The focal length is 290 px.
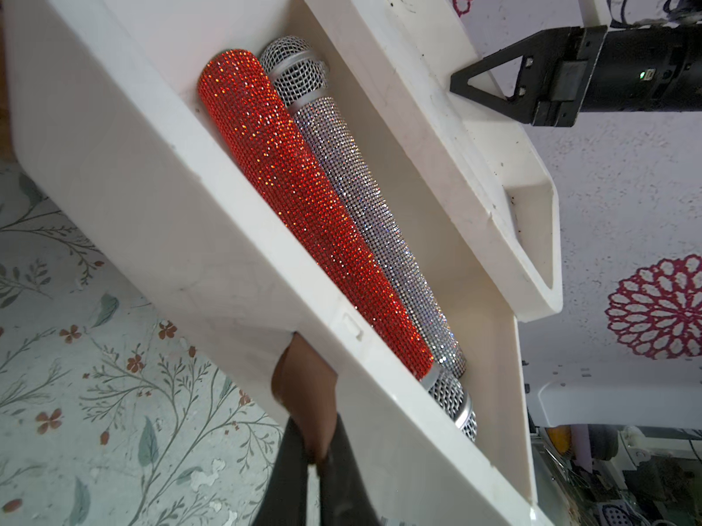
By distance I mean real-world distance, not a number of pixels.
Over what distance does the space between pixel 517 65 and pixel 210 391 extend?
419 millimetres

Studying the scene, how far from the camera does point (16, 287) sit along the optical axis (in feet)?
0.607

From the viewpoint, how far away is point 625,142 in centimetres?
54.4

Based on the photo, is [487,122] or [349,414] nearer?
[349,414]

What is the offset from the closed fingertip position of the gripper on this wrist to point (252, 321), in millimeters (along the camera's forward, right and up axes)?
(3, -24, 31)

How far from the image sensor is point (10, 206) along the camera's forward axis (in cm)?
19.8

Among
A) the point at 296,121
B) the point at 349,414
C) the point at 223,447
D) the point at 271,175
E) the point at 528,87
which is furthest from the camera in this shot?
the point at 528,87

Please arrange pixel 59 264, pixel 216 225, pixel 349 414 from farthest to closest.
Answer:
pixel 59 264 → pixel 349 414 → pixel 216 225

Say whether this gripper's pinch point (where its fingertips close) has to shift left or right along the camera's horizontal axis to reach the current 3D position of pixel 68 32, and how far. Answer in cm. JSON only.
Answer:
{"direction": "left", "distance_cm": 5.9}

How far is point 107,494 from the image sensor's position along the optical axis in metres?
0.184

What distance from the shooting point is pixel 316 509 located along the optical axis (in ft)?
0.203

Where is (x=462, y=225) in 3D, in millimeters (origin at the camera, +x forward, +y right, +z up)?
(192, 68, 22)

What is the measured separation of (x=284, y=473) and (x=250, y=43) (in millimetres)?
202

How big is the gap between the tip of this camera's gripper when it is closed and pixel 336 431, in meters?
0.020

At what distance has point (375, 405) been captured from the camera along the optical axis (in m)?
0.096

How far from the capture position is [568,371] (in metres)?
0.402

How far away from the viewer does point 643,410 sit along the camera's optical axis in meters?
0.360

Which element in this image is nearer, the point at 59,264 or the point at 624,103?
the point at 59,264

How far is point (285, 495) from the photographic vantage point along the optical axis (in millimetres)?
59

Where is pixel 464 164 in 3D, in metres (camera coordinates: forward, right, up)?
(0.183, 0.067, 0.055)

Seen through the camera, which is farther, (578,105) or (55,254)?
(578,105)

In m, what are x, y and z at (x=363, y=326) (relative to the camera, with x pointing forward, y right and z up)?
(0.092, 0.003, -0.018)

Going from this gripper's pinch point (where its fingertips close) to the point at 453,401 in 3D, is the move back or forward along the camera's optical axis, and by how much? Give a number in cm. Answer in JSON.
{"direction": "forward", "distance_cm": 6.2}

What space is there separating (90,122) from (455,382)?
0.183 meters

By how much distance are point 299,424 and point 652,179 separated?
73.0 cm

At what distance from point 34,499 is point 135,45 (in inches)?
9.80

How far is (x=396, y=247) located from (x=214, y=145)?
12.9 cm
